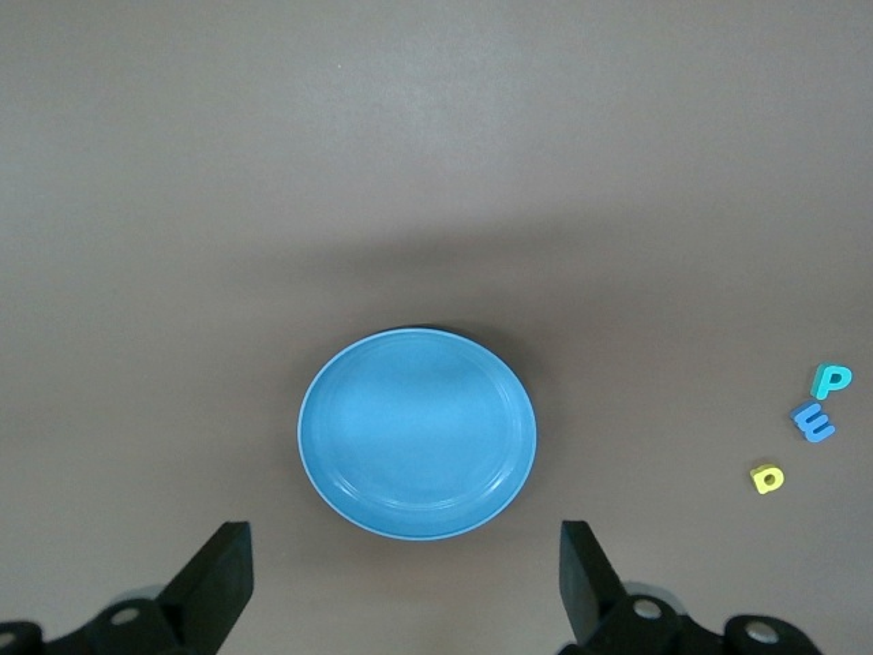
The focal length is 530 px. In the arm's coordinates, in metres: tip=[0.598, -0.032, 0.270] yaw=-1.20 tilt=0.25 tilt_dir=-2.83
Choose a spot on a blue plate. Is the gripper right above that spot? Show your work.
Blue plate: pixel (418, 431)
Spot straight below the gripper: (431, 295)
Gap right in the image ~ -0.015 m
Gap up in the image ~ -0.119 m
Image right, in the arm's axes = (cos(yaw), sin(yaw)) = (cos(-1.20), sin(-1.20)) = (0.362, -0.932)
Image up, in the arm's axes = (-sin(yaw), cos(yaw)) = (0.932, 0.362)
Move = gap right * image right + gap up * image up = -0.015 * (0.362, -0.932) + (-0.119) * (0.932, 0.362) = (-0.116, -0.029) m
Target = tip + move = (0.598, -0.032) + (-0.116, -0.029) = (0.482, -0.061) m
Distance to move = sqrt((-0.116)**2 + (-0.029)**2) = 0.120 m
Lined up (within 0.02 m)? 0.120 >= 0.02, so no
